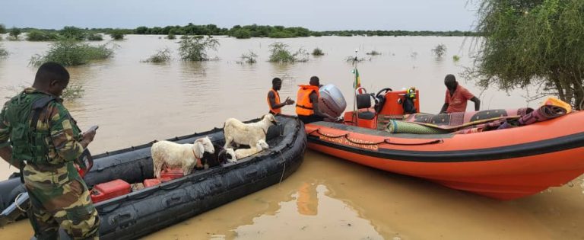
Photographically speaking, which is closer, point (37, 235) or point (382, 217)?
point (37, 235)

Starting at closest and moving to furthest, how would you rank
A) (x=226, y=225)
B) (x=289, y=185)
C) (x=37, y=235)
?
(x=37, y=235)
(x=226, y=225)
(x=289, y=185)

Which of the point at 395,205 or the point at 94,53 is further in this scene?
the point at 94,53

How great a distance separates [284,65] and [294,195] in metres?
17.9

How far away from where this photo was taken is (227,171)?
461cm

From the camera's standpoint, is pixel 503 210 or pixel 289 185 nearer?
pixel 503 210

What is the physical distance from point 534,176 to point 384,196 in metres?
1.65

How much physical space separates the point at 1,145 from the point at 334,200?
11.2 ft

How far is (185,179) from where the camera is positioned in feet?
13.8

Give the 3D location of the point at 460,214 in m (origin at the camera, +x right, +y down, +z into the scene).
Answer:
(1.87, 1.05, 4.50)

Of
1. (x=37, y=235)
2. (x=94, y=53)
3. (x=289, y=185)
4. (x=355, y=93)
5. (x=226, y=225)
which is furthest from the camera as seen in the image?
(x=94, y=53)

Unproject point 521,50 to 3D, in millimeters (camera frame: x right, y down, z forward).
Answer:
(3740, -1129, 6613)

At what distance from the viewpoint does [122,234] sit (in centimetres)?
365

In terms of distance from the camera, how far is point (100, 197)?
393 centimetres

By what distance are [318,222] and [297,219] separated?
0.77ft

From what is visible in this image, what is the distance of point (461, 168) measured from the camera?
431 cm

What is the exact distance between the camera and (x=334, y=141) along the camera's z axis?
6016mm

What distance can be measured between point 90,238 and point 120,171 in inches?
77.7

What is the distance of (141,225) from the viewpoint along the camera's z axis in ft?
12.4

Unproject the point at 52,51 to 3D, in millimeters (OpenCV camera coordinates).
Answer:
(-11449, -3266, 19344)

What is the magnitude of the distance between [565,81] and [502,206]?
375cm

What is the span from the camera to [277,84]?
21.8ft

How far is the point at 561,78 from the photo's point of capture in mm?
7008
